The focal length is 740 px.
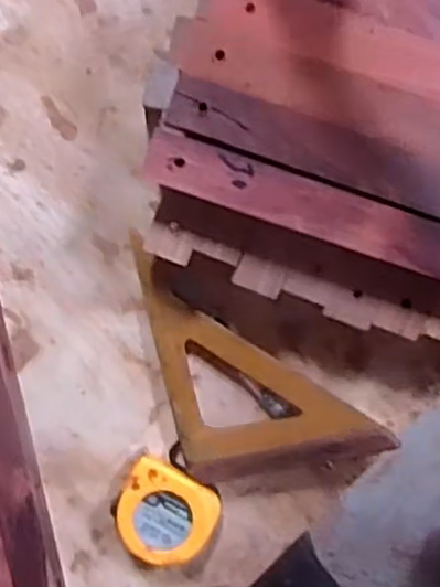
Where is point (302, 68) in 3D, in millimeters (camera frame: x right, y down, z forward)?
(45, -128, 433)

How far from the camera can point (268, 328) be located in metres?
0.535

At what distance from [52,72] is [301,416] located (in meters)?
0.298

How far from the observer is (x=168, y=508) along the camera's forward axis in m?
0.516

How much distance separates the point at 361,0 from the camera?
16.70 inches

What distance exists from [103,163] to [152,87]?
0.067 metres

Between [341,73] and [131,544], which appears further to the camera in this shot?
[131,544]

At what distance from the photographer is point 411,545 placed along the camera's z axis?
1283 mm

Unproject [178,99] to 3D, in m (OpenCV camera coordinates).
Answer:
(-0.025, -0.111, 0.428)

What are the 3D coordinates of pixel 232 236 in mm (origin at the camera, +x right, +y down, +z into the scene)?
(6, -35, 470)

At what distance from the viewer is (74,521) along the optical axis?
1.789ft

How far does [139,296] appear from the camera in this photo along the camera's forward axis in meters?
0.528

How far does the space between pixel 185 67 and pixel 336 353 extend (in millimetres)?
231

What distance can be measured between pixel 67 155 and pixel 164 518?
0.264 meters

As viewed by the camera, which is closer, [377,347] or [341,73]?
[341,73]

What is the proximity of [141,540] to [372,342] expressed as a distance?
214 mm

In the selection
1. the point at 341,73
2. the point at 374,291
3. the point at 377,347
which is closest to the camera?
the point at 341,73

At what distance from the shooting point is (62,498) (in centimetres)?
54.3

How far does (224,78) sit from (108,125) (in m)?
0.117

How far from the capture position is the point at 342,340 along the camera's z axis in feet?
1.779

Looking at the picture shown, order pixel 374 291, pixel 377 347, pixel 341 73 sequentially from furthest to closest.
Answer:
pixel 377 347, pixel 374 291, pixel 341 73

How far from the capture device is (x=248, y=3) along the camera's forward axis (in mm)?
423
